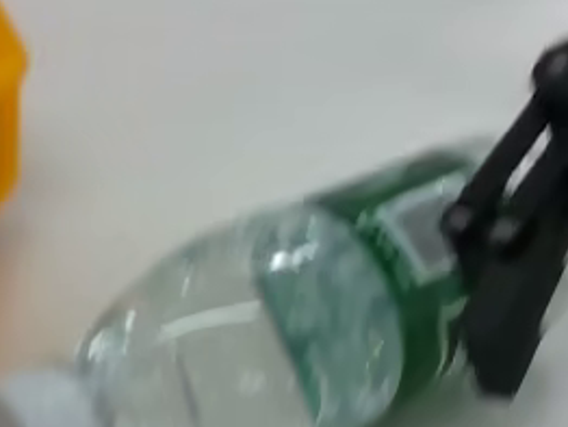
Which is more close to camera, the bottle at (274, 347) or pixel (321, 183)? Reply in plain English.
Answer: Comparing the bottle at (274, 347) with pixel (321, 183), the nearer to the camera is the bottle at (274, 347).
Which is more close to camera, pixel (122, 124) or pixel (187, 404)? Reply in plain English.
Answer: Comparing pixel (122, 124) with pixel (187, 404), the nearer to the camera is pixel (187, 404).
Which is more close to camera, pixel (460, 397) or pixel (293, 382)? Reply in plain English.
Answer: Comparing pixel (460, 397) with pixel (293, 382), the nearer to the camera is pixel (293, 382).
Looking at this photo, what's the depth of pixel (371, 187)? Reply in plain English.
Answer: Relative to the camera, pixel (371, 187) sits at a depth of 34.8 centimeters.
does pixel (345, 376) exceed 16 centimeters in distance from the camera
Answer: yes
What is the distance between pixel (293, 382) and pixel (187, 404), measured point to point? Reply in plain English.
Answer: The distance separating pixel (293, 382) and pixel (187, 404) is roughly 2.6 centimeters.
